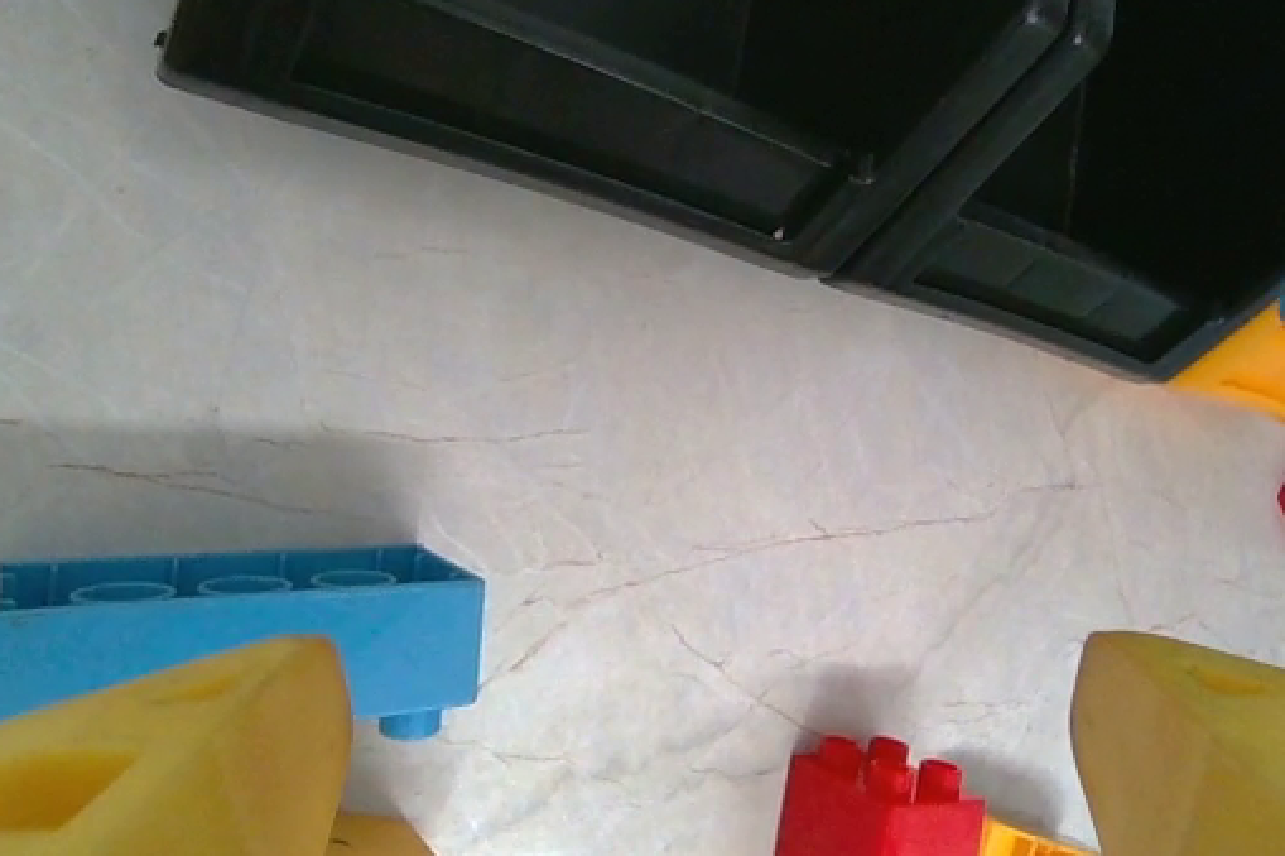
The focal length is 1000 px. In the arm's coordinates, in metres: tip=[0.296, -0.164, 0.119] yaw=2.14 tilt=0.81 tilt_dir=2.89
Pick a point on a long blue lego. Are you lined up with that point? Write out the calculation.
Long blue lego: at (223, 627)
Where the gripper would land if lowered vertically: (425, 575)
Error right in the image ≈ -0.027 m
Error up in the image ≈ -0.004 m
Image right, in the arm's axes = (cos(yaw), sin(yaw)) = (cos(2.14), sin(2.14)) = (-0.539, 0.842)
Image up, in the arm's axes = (-sin(yaw), cos(yaw)) = (-0.842, -0.539)
Move = error right × image right + error up × image up = -0.027 × (-0.539, 0.842) + (-0.004) × (-0.842, -0.539) = (0.018, -0.021) m
Goal = tip + move = (0.296, -0.164) + (0.018, -0.021) = (0.314, -0.185) m
Length of the move = √(0.018² + (-0.021)²) = 0.028 m
Lined up (within 0.02 m)? 0.028 ≥ 0.02, so no
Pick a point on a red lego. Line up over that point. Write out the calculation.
Red lego: at (879, 842)
Where the gripper would land if lowered vertically: (425, 575)
Error right in the image ≈ 0.096 m
Error up in the image ≈ -0.066 m
Image right, in the arm's axes = (cos(yaw), sin(yaw)) = (cos(2.14), sin(2.14)) = (-0.539, 0.842)
Image up, in the arm's axes = (-sin(yaw), cos(yaw)) = (-0.842, -0.539)
Move = error right × image right + error up × image up = 0.096 × (-0.539, 0.842) + (-0.066) × (-0.842, -0.539) = (0.004, 0.116) m
Goal = tip + move = (0.296, -0.164) + (0.004, 0.116) = (0.300, -0.048) m
Length of the move = √(0.004² + 0.116²) = 0.116 m
Lined up to begin with (within 0.02 m)? 0.116 ≥ 0.02, so no
